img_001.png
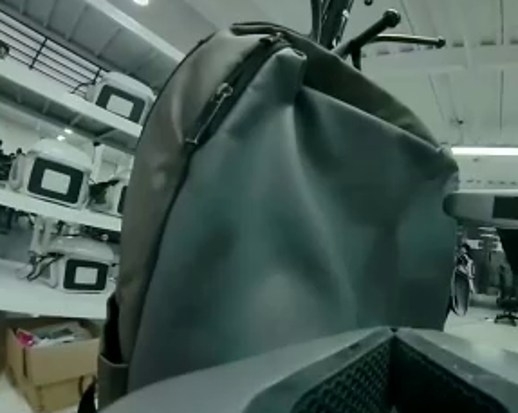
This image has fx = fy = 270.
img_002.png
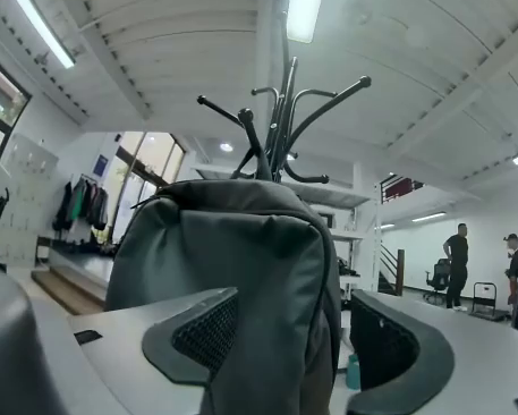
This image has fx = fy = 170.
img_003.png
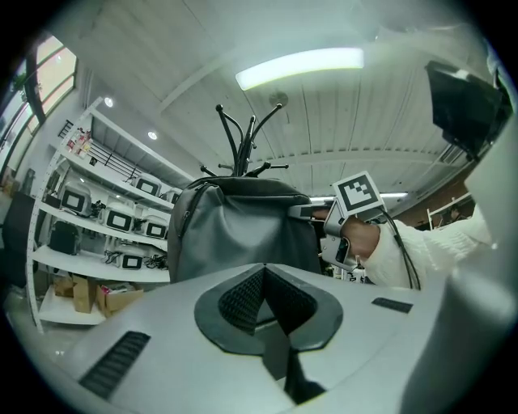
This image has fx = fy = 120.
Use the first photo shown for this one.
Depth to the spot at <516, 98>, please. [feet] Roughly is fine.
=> 6 feet
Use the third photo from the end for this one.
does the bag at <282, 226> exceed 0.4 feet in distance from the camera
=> Yes
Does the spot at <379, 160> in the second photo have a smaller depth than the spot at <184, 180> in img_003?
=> No
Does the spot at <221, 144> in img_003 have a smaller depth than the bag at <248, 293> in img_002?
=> No
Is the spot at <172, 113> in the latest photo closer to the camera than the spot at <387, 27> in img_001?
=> No
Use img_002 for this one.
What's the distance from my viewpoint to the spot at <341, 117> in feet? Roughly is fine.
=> 6 feet
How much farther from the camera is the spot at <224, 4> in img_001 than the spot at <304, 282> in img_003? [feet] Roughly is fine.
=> 7 feet
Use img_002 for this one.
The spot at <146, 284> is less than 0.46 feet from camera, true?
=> No
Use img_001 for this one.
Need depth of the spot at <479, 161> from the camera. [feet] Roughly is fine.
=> 9 feet
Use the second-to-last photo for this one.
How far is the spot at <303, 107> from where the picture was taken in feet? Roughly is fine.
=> 6 feet
